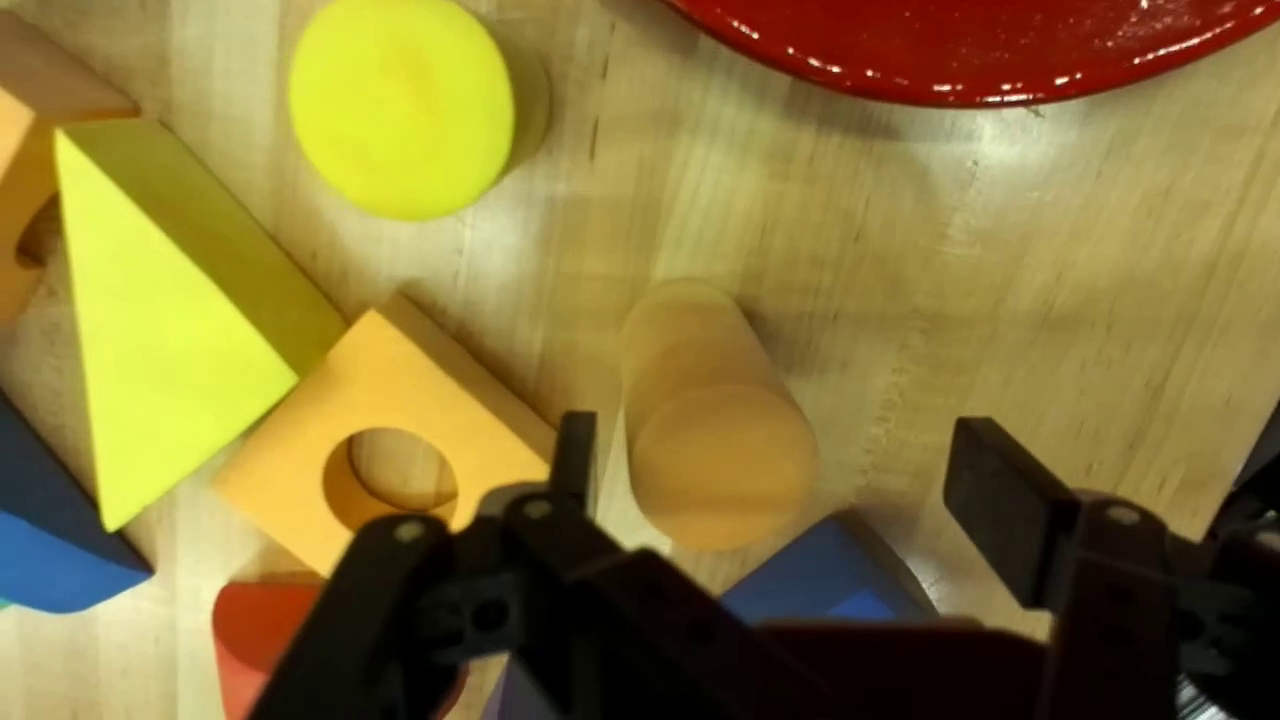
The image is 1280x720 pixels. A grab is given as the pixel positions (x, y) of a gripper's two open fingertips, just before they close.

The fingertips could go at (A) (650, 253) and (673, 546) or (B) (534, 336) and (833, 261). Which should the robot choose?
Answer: A

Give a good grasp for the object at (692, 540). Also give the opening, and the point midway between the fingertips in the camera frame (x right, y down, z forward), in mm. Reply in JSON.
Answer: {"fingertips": [[584, 439], [835, 374]], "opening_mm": 61, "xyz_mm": [16, 11, 172]}

